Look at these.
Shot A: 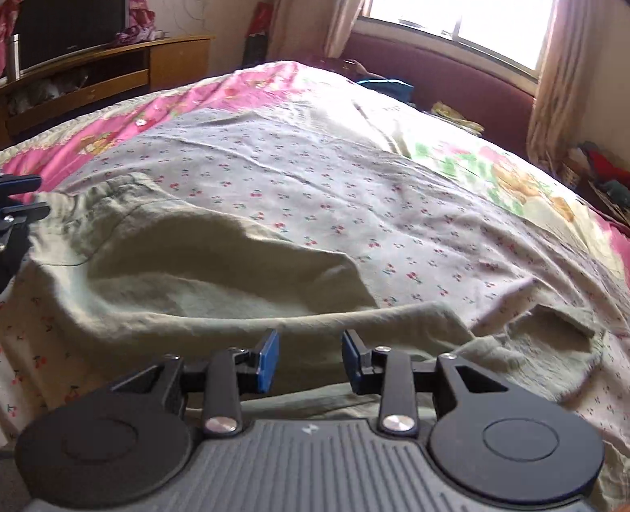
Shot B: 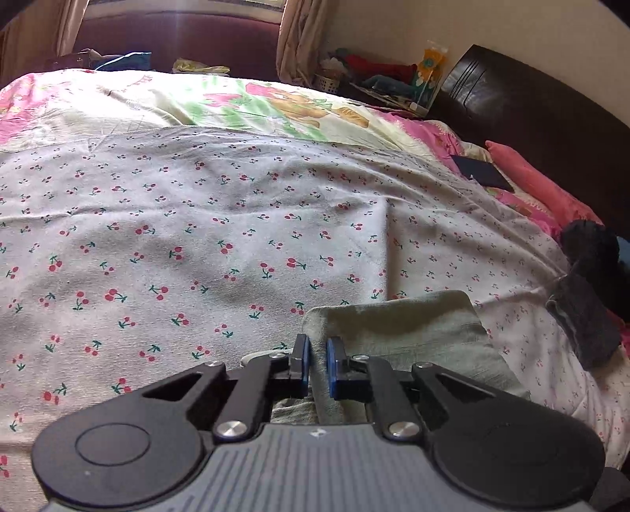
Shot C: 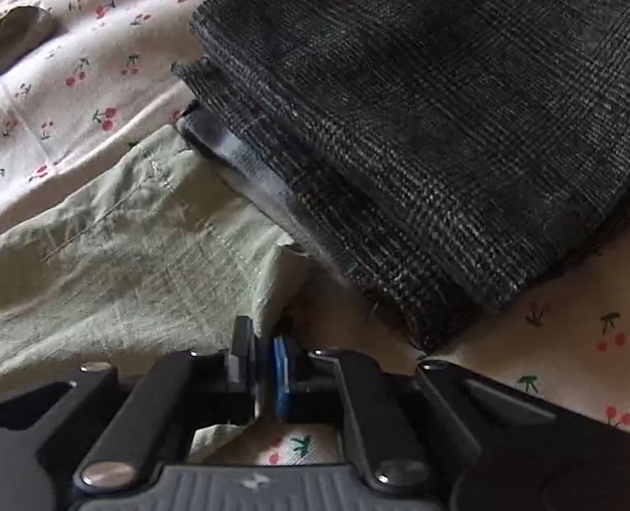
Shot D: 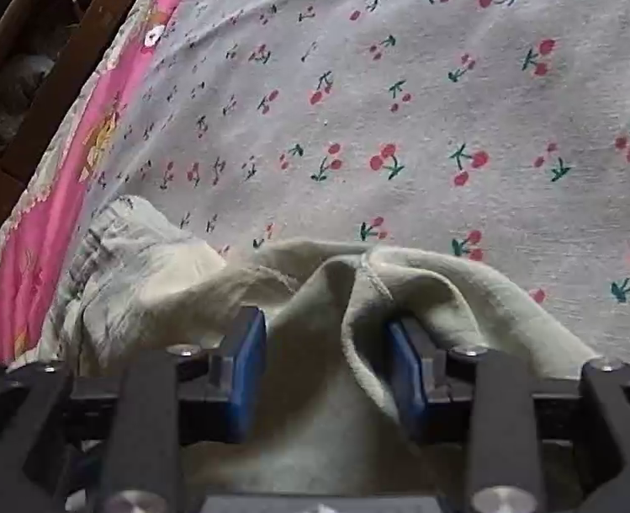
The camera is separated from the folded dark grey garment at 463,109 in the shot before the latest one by 166 millimetres.
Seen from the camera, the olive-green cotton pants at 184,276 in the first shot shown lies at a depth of 227 millimetres.
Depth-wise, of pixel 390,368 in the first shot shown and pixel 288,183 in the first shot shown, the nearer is pixel 390,368 in the first shot shown.
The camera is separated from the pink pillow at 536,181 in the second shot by 665 millimetres.
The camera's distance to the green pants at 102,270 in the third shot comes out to 183 millimetres.
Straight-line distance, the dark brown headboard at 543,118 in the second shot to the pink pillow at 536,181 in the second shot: 524 millimetres.
